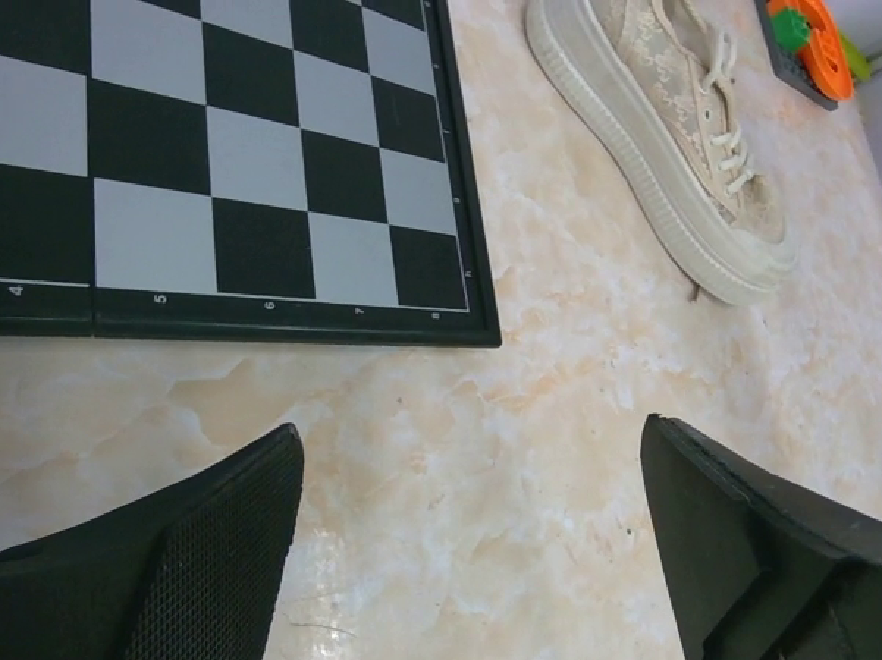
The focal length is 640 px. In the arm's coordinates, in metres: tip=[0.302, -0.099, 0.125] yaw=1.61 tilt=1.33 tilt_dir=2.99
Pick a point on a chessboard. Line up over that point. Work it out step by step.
Chessboard: at (147, 167)
Where the gripper would land: (300, 498)
Gap right in the image ≈ -0.074 m
Gap up in the image ≈ 0.096 m
Image right, in the arm's axes = (cos(yaw), sin(yaw)) = (cos(1.61), sin(1.61)) = (-0.039, 0.999)
Image up, in the arm's axes = (-sin(yaw), cos(yaw)) = (-0.999, -0.039)
Move = gap right * image right + gap up * image up = -0.074 * (-0.039, 0.999) + 0.096 * (-0.999, -0.039) = (-0.093, -0.078) m
Target = tip + move = (0.302, -0.099) + (-0.093, -0.078) = (0.209, -0.177) m
Length of the move = sqrt((-0.093)^2 + (-0.078)^2) = 0.121 m
Lined up before the move (within 0.02 m)? 0.121 >= 0.02, so no
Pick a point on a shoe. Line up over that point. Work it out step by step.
Shoe: at (614, 47)
Where the gripper would land: (300, 498)
Gap right in the image ≈ 0.138 m
Gap up in the image ≈ 0.266 m
Image right, in the arm's axes = (cos(yaw), sin(yaw)) = (cos(1.61), sin(1.61)) = (-0.039, 0.999)
Image up, in the arm's axes = (-sin(yaw), cos(yaw)) = (-0.999, -0.039)
Move = gap right * image right + gap up * image up = 0.138 * (-0.039, 0.999) + 0.266 * (-0.999, -0.039) = (-0.271, 0.127) m
Target = tip + move = (0.302, -0.099) + (-0.271, 0.127) = (0.031, 0.028) m
Length of the move = sqrt((-0.271)^2 + 0.127^2) = 0.299 m
Lined up before the move (within 0.02 m)? 0.299 >= 0.02, so no
